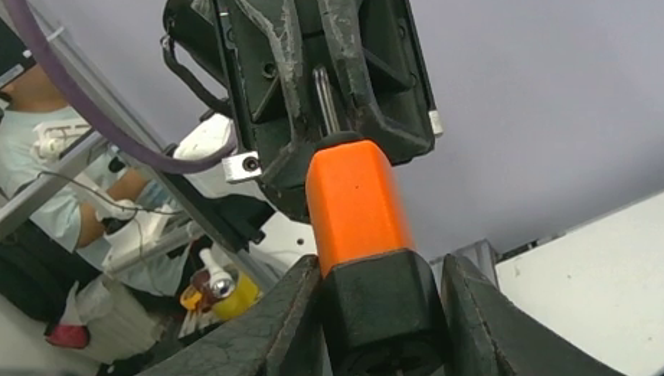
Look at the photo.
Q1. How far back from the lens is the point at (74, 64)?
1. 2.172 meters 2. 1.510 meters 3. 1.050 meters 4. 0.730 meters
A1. 4

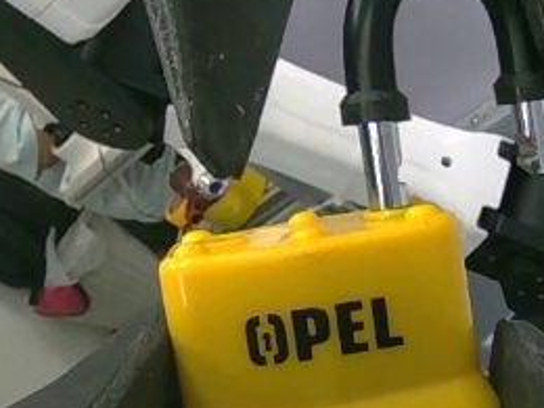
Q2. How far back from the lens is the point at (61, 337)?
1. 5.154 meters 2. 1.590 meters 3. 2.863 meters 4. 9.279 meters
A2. 3

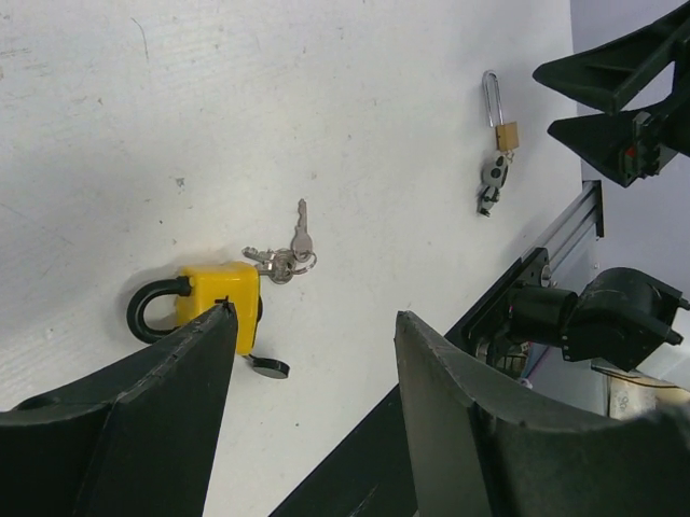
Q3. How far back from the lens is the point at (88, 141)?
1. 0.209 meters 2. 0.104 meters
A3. 1

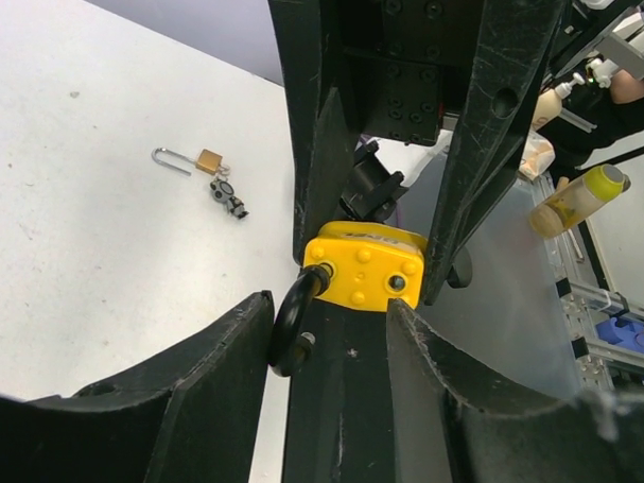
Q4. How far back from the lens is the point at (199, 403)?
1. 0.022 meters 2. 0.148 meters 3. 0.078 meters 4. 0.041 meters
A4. 3

